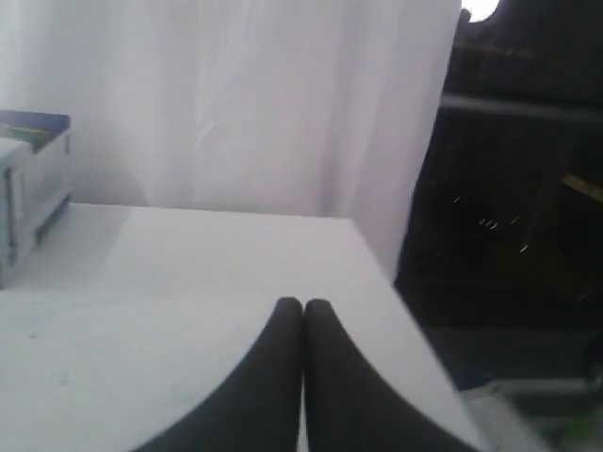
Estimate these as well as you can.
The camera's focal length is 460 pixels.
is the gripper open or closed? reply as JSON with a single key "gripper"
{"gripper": "closed"}

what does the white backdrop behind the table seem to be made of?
thin fabric, like a curtain

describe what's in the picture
A dark pointed gripper sits over a mostly bare white tabletop, with a pale box-like object at the left edge, a white curtain behind and a dark, blurry area to the right.

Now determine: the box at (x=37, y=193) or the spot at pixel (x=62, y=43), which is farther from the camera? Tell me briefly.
The spot at pixel (x=62, y=43) sits farther back.

